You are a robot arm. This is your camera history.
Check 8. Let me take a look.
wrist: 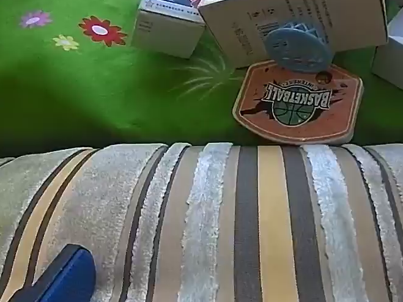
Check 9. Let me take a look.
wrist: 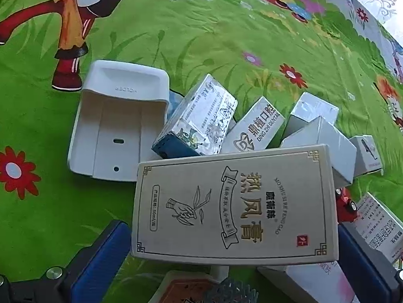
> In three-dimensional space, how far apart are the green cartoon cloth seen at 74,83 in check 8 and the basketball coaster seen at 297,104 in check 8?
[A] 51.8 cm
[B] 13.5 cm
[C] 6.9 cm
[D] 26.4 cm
B
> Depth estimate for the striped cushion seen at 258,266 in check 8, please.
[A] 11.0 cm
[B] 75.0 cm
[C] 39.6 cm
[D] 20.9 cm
A
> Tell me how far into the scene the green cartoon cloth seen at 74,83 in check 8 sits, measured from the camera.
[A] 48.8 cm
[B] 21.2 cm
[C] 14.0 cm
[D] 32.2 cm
B
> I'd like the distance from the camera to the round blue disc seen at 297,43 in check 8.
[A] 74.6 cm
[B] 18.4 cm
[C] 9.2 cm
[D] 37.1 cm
B
